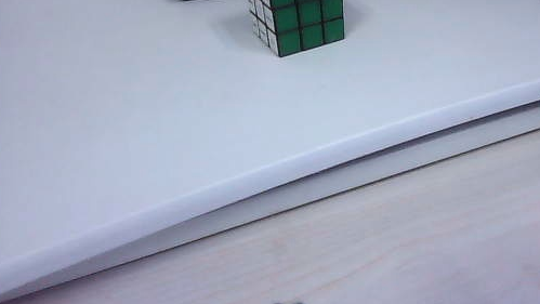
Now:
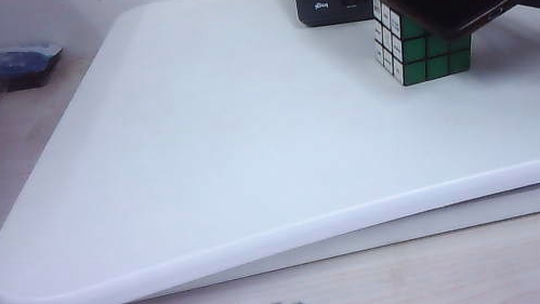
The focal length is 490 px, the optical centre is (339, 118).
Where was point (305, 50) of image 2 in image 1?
[178, 24]
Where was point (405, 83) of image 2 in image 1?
[280, 54]
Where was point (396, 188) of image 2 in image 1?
[270, 157]
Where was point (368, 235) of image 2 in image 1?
[246, 207]
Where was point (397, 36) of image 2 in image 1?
[268, 5]
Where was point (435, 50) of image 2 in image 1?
[308, 19]
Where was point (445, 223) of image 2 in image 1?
[324, 188]
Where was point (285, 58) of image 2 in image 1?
[155, 34]
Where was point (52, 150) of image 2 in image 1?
out of view
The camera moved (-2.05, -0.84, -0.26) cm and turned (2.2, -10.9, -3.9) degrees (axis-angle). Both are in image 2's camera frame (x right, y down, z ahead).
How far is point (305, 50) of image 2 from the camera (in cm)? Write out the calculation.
Match in image 1: (178, 24)
Lens distortion: small
Corrected for the turn = (178, 24) rotated by (-2.2, 10.9, 3.9) degrees = (283, 40)
Parallax in x = 283 - 305 = -22 px
Pixels from centre = 283 - 339 = -56 px
Depth = (focal length × move right - pixels from centre × move ahead) / parallax = (490 × (-2.05) - (-56) × (-0.26)) / (-22) = (-1004.5 - 14.56) / (-22) = -1019.06 / (-22) = 46.3 cm
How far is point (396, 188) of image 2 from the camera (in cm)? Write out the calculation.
Match in image 1: (270, 157)
Lens distortion: small
Corrected for the turn = (270, 157) rotated by (-2.2, 10.9, 3.9) degrees = (360, 174)
Parallax in x = 360 - 396 = -36 px
Pixels from centre = 360 - 339 = 21 px
Depth = (focal length × move right - pixels from centre × move ahead) / parallax = (490 × (-2.05) - 21 × (-0.26)) / (-36) = (-1004.5 - (-5.46)) / (-36) = -999.04 / (-36) = 27.8 cm
